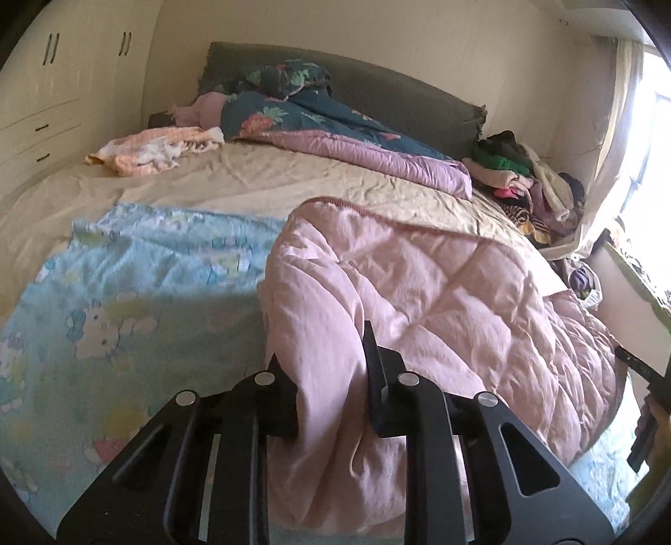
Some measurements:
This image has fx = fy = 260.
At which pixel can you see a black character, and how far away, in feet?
This image doesn't seem to have a black character in it.
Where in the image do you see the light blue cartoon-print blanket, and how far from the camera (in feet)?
(x=138, y=276), 0.9 feet
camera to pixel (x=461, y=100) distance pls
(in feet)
5.1 feet
